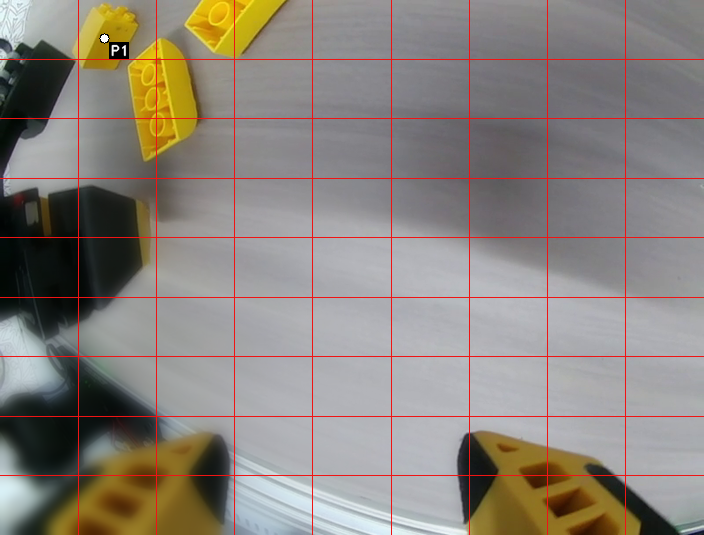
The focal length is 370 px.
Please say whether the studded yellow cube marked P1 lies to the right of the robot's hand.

no

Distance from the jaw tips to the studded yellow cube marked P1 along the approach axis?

6.0 inches

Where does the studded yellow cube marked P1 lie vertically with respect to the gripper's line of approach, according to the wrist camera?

up by 5.8 inches

